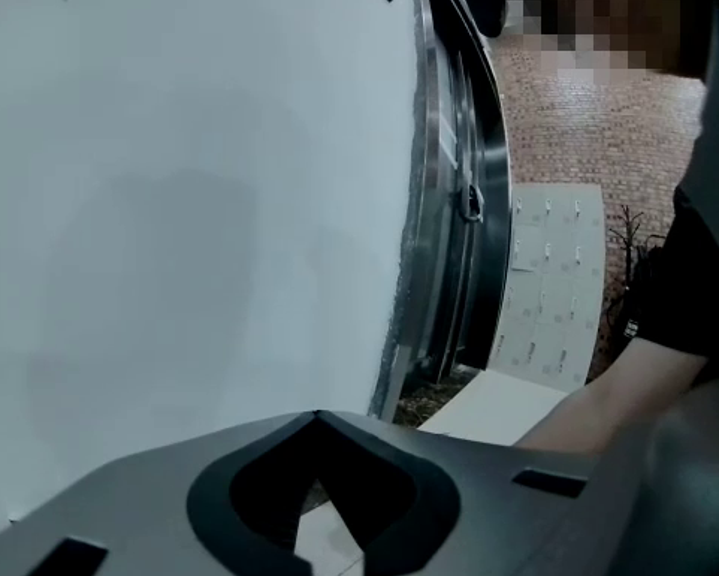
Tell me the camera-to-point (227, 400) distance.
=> 20.9 centimetres.
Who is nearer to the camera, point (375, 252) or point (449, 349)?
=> Point (375, 252).
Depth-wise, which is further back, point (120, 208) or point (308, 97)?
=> Point (308, 97).
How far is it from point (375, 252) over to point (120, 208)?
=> 34.6 centimetres.
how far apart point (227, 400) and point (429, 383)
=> 122.6 centimetres.
